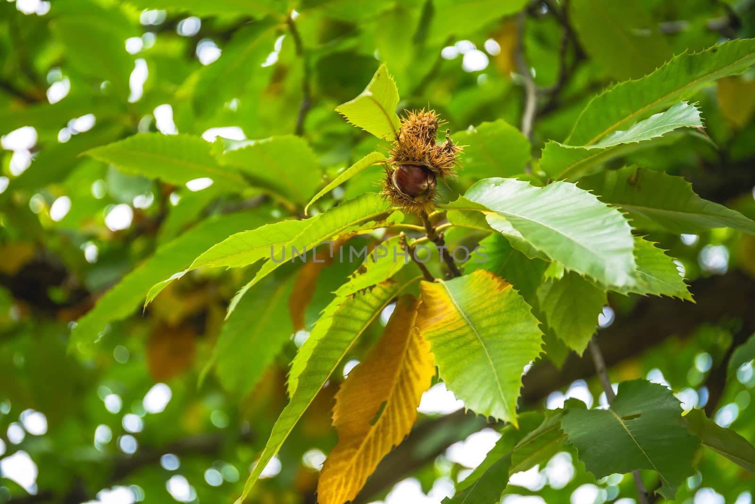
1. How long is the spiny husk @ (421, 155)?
51 millimeters
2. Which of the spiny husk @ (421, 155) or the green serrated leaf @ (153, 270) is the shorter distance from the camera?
the spiny husk
